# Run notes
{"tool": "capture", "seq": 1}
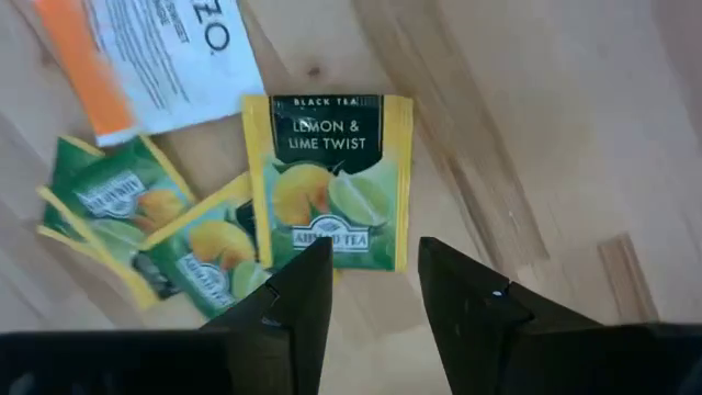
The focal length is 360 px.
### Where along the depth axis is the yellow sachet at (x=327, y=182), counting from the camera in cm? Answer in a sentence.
The range from the camera to the yellow sachet at (x=327, y=182) is 14.2 cm.

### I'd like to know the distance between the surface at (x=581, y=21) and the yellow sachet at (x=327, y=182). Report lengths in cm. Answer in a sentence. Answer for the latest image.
The segment joining the surface at (x=581, y=21) and the yellow sachet at (x=327, y=182) has a length of 10.0 cm.

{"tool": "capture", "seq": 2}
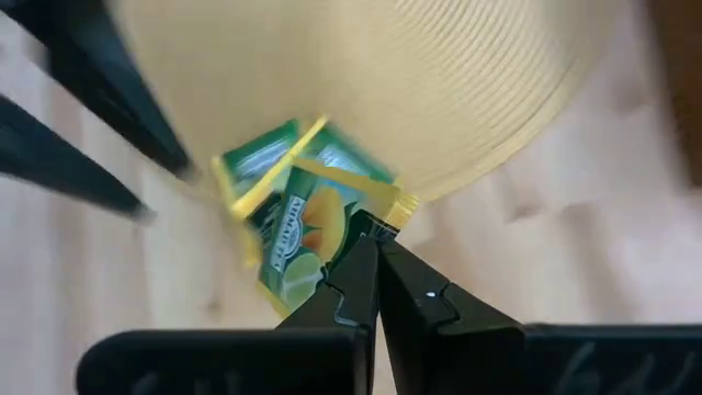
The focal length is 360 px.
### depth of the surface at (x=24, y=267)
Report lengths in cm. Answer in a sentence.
The surface at (x=24, y=267) appears at a camera distance of 24.1 cm.

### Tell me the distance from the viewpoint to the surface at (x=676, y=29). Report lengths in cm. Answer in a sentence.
Along the camera's viewing axis, the surface at (x=676, y=29) is 18.7 cm out.

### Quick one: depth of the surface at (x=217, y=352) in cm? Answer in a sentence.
The photo places the surface at (x=217, y=352) at a depth of 3.5 cm.

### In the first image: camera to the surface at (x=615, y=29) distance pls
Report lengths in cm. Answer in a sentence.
The range from the camera to the surface at (x=615, y=29) is 11.0 cm.

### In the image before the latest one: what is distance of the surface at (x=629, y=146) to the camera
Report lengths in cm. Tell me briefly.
The surface at (x=629, y=146) sits 12.2 cm from the camera.

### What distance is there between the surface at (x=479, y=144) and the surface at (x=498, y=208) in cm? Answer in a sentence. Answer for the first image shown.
Measured in 3D, the distance from the surface at (x=479, y=144) to the surface at (x=498, y=208) is 2.7 cm.

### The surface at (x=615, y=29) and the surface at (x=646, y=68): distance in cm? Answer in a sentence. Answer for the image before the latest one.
Taking depth into account, the surface at (x=615, y=29) and the surface at (x=646, y=68) are 1.6 cm apart.

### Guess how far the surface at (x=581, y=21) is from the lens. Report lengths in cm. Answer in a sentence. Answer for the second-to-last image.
The z-distance from the camera to the surface at (x=581, y=21) is 11.1 cm.

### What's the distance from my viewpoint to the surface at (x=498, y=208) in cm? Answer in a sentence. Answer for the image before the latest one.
The surface at (x=498, y=208) appears at a camera distance of 14.0 cm.

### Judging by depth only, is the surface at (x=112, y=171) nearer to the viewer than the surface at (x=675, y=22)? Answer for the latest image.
no

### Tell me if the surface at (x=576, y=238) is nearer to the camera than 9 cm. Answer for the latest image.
no

